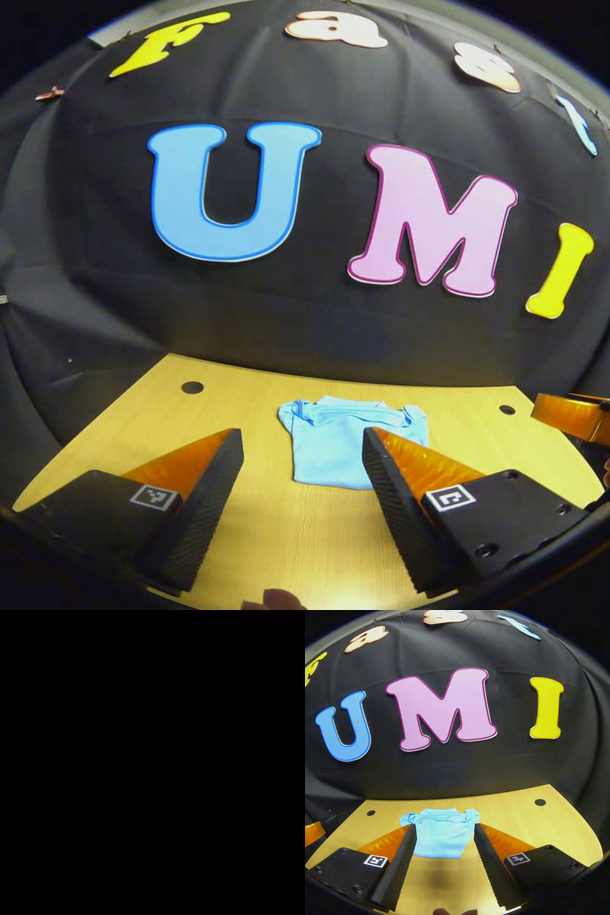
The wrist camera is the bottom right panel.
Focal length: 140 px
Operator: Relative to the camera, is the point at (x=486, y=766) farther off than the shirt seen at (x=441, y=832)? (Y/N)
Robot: Y
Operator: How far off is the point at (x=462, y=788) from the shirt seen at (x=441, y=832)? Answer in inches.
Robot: 9.9 inches
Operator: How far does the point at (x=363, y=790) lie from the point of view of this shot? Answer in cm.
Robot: 61.3 centimetres
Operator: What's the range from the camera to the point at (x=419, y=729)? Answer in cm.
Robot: 44.7 centimetres
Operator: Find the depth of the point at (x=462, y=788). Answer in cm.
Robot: 62.1 centimetres
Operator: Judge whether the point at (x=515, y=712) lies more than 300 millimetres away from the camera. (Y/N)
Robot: Y
